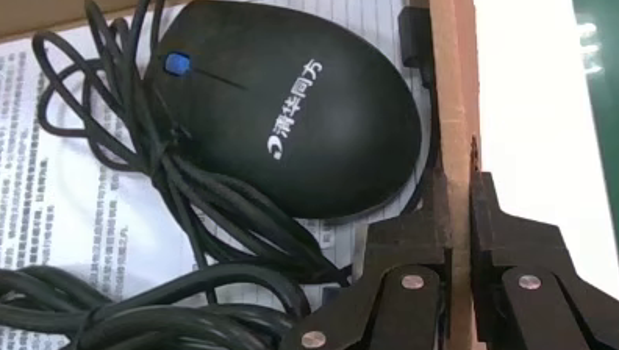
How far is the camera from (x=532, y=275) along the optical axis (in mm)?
110

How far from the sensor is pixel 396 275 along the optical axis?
117 millimetres

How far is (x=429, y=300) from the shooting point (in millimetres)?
108

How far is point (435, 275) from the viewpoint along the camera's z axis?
0.12m

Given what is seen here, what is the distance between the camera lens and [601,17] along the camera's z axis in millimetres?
938

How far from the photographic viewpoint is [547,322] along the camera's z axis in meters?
0.10
